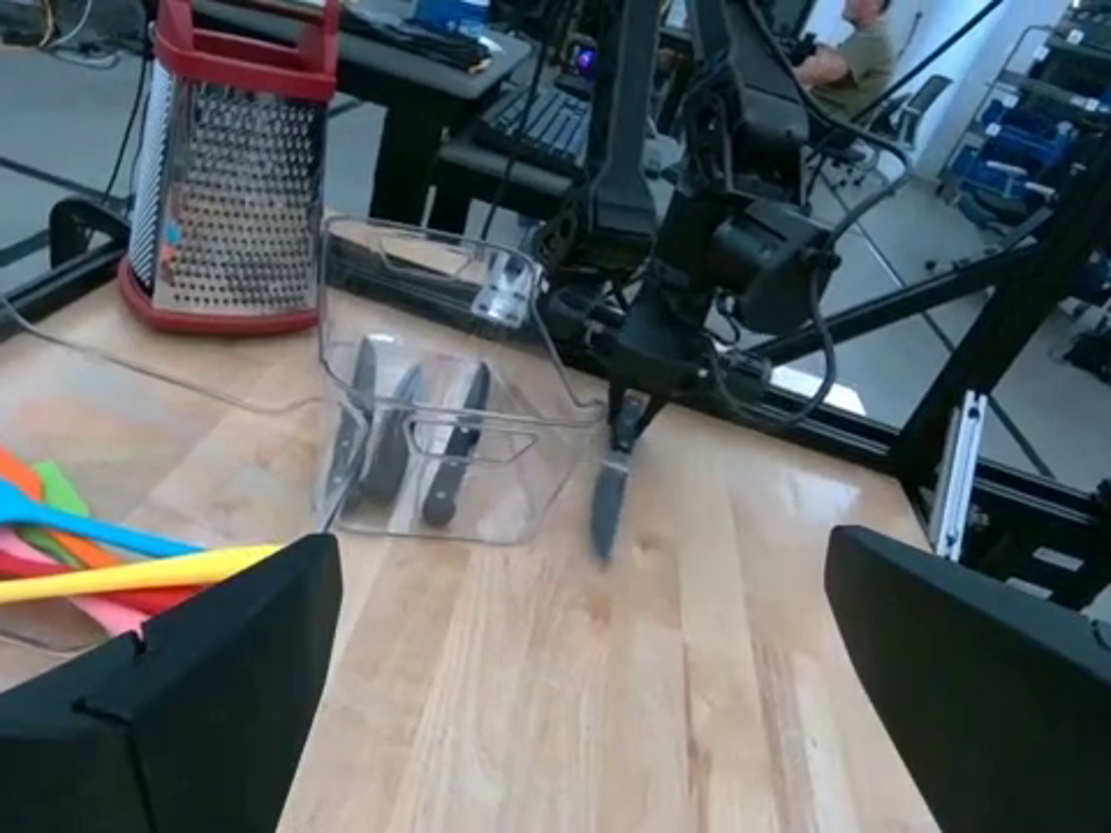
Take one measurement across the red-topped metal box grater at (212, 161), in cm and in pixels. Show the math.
Real size ≈ 12.4 cm
Edge pixels: (142, 156), (322, 171)
Apparent size = √((322 - 142)² + (171 - 156)²) = 181 px
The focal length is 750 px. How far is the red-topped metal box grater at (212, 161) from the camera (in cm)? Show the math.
Distance = focal length × real size / apparent size = 750 × 12.4 / 181 = 51.4 cm
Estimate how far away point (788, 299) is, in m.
0.466
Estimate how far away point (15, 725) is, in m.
0.057
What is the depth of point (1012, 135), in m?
4.908
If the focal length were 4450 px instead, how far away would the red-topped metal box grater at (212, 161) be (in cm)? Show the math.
Distance = focal length × real size / apparent size = 4450 × 12.4 / 181 = 304.9 cm
